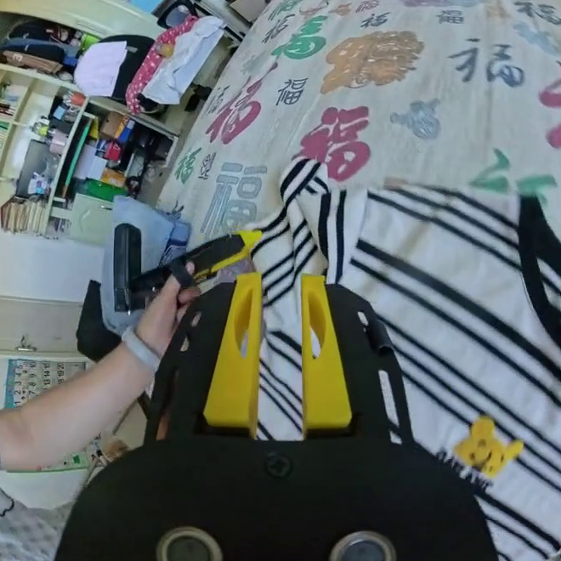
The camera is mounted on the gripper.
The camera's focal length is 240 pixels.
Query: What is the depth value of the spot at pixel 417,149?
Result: ~0.213 m
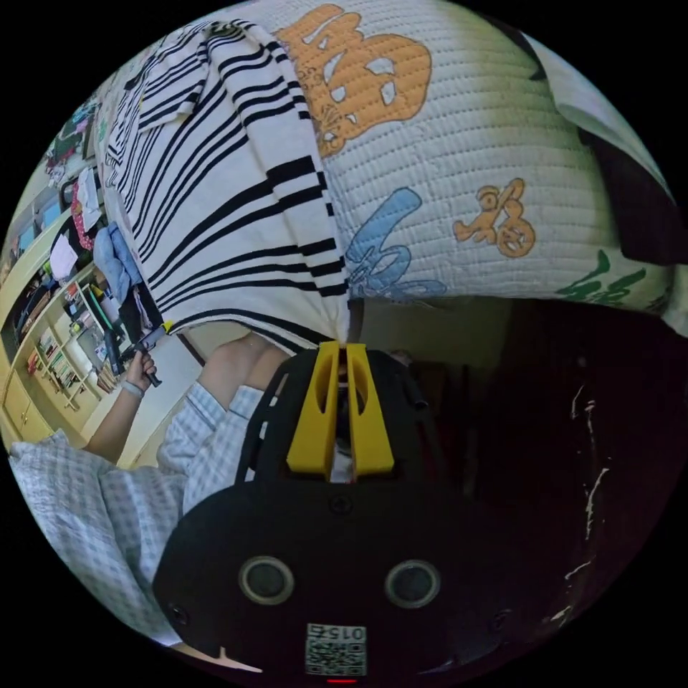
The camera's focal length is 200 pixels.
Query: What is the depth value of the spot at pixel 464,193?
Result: ~0.085 m
